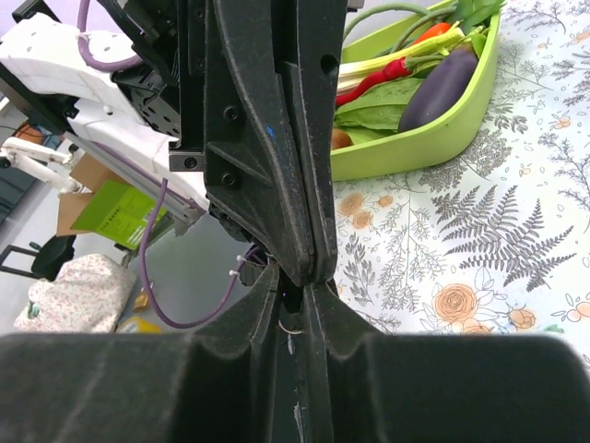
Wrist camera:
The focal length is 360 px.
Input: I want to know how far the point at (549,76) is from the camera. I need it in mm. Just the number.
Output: 424
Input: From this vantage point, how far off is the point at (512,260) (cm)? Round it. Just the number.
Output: 33
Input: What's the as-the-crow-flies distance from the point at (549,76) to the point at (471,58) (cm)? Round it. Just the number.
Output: 11
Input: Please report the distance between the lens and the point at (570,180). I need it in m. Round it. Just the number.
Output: 0.34
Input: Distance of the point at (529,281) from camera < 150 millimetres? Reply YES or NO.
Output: NO
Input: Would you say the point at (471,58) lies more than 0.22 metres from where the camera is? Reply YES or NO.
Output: YES
